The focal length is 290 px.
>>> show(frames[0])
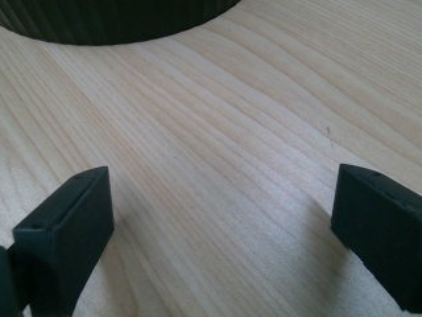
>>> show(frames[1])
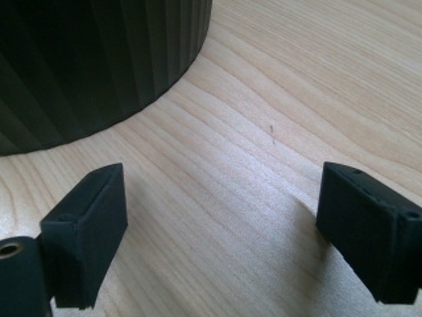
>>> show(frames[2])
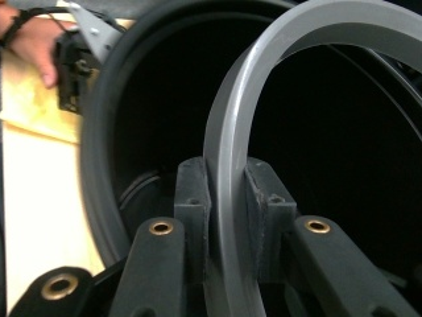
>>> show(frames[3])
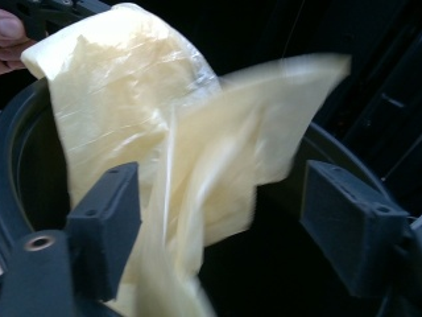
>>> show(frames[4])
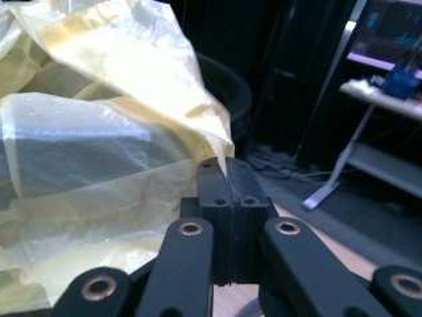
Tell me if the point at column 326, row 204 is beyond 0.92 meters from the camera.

Yes

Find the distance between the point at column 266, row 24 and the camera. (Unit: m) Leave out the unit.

1.652

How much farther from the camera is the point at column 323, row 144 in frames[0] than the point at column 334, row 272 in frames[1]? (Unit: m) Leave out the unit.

0.023

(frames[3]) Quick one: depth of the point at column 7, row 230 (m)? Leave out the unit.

0.089

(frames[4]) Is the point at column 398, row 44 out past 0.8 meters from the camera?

Yes

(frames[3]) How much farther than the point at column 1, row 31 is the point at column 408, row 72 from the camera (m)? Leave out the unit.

1.202

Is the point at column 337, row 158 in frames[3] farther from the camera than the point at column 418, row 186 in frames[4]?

No

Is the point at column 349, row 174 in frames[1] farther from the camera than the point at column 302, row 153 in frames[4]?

No

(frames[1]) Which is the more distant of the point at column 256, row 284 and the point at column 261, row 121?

point at column 261, row 121

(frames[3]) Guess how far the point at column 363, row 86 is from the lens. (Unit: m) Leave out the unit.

1.676

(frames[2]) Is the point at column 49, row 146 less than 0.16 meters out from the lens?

No

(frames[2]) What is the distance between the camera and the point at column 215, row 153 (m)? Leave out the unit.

0.093

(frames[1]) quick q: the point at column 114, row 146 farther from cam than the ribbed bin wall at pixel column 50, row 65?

Yes

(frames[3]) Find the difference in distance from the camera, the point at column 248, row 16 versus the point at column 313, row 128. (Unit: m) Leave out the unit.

1.243

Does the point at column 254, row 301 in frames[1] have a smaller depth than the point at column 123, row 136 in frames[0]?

Yes

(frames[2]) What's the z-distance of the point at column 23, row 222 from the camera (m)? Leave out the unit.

0.320

